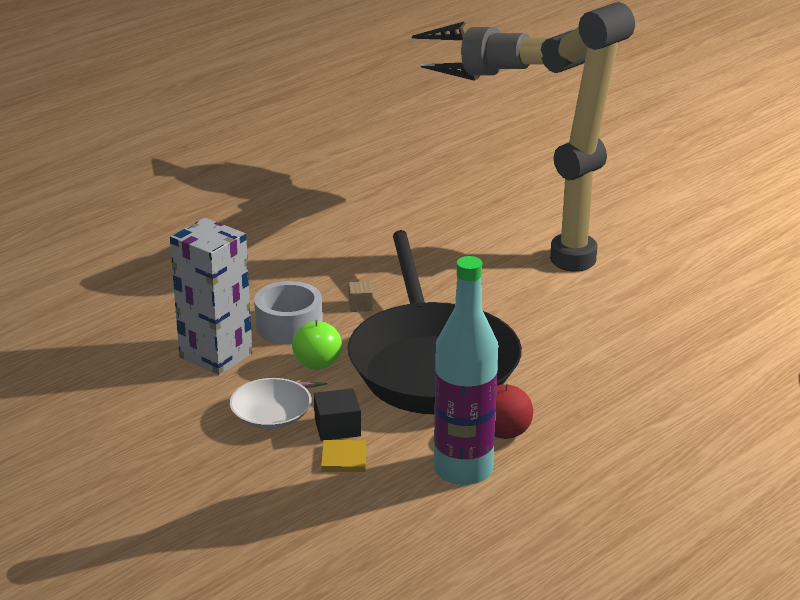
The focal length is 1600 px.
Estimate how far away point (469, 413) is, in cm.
195.6
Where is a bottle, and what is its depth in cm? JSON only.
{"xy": [465, 385], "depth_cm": 193.4}
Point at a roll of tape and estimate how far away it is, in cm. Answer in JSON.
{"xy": [286, 310], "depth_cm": 236.1}
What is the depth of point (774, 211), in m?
2.642
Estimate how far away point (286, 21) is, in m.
3.358
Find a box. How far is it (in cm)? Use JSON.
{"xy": [211, 295], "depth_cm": 215.6}
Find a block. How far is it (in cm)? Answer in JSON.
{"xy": [337, 414], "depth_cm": 207.5}
